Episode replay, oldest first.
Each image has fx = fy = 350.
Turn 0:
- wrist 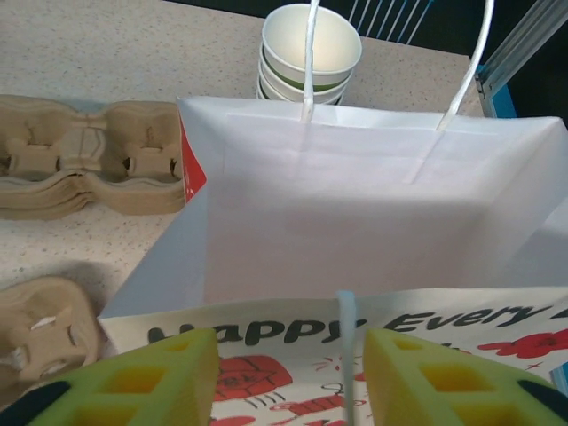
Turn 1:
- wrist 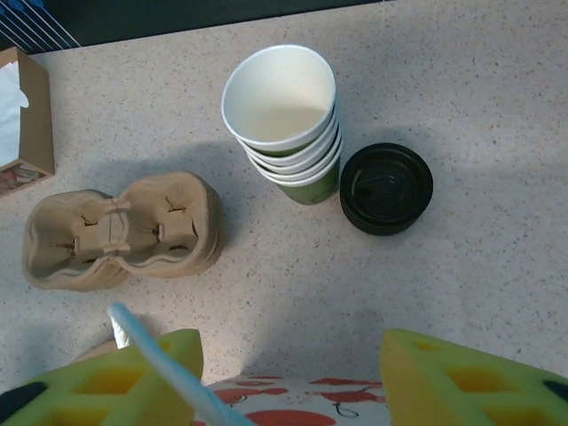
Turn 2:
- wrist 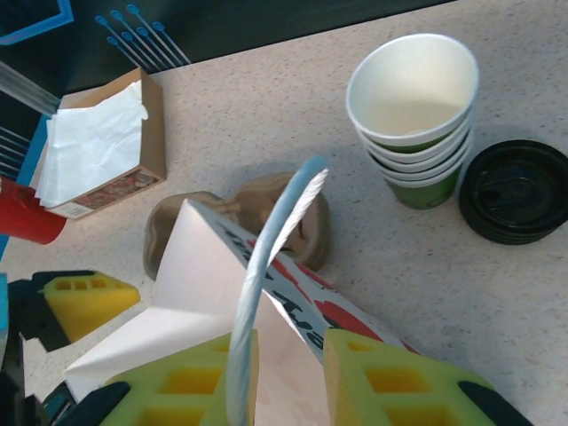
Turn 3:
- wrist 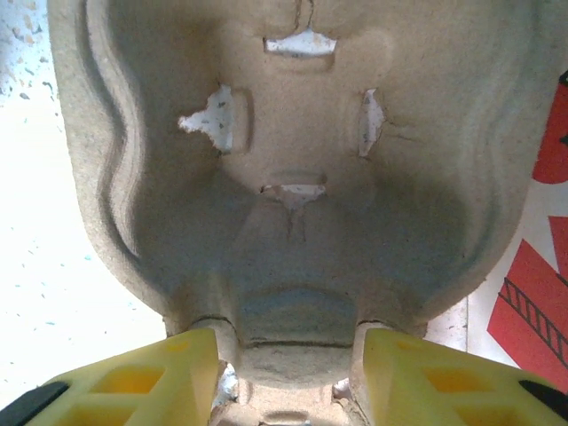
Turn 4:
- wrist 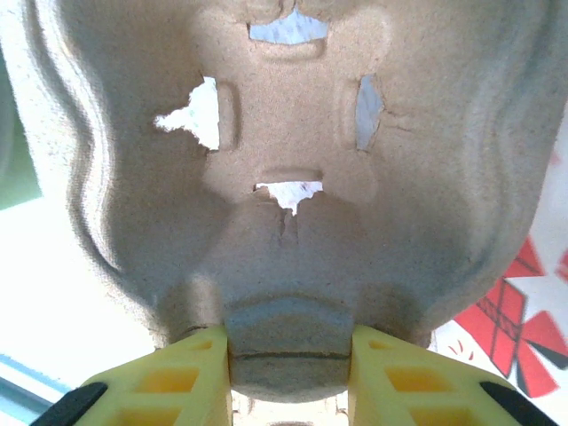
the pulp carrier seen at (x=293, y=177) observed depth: 11.3cm
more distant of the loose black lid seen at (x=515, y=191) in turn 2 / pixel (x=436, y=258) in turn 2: Pixel (x=436, y=258) in turn 2
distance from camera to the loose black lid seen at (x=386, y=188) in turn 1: 35.9cm
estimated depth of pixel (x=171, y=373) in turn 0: 6.6cm
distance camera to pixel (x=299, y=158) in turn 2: 47.5cm
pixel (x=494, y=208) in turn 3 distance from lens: 8.1cm
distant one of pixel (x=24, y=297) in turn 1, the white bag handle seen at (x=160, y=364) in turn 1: Pixel (x=24, y=297) in turn 1
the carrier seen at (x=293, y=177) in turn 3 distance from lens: 12.0cm
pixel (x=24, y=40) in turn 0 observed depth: 46.9cm
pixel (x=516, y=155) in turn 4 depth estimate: 7.2cm
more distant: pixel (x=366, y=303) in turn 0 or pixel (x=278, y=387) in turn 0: Pixel (x=278, y=387) in turn 0
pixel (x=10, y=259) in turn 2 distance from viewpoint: 67.2cm
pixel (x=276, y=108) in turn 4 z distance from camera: 10.6cm
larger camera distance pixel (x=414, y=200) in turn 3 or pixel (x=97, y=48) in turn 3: Pixel (x=414, y=200) in turn 3
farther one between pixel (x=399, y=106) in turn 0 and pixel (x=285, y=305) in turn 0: Pixel (x=399, y=106) in turn 0
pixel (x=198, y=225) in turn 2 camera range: 16.5cm
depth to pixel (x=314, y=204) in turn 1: 39.7cm
